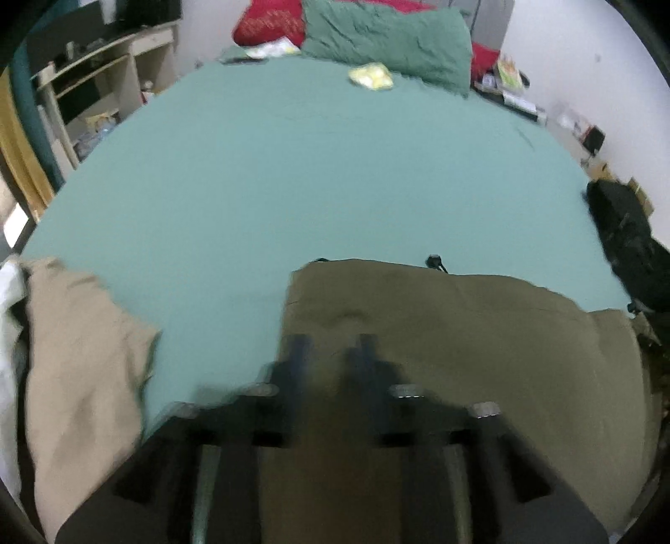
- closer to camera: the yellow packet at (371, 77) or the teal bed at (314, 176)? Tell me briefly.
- the teal bed
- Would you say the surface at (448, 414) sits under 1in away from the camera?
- No
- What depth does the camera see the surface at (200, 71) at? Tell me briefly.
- I'd estimate 22in.
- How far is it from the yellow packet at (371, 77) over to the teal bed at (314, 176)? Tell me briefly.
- Best guess: 18in.
